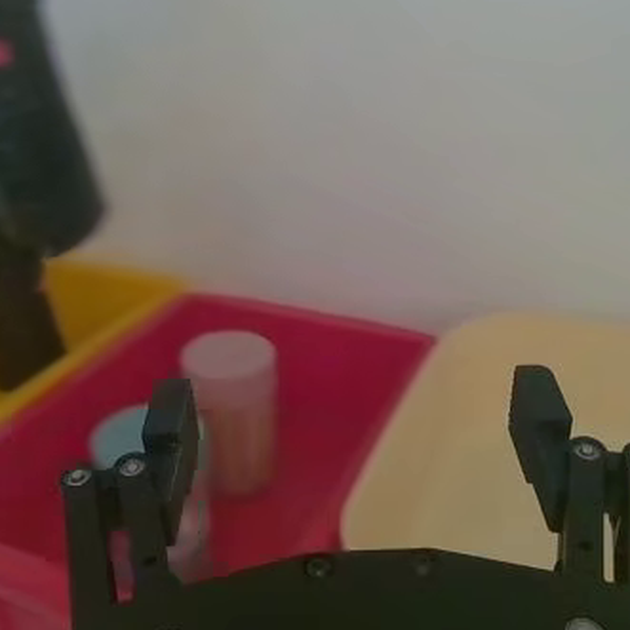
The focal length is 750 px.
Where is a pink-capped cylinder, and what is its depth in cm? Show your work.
Position in the image: (229, 366)
Endpoints: (226, 332), (239, 495)
Size in pixels = sqrt((239 - 226)**2 + (495 - 332)**2) = 164 px
Real size ~ 8.8 cm
Distance = focal length * real size / size in pixels = 750 * 8.8 / 164 = 40.2 cm
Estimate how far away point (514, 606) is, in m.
0.108
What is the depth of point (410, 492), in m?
0.376
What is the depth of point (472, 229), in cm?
47.4
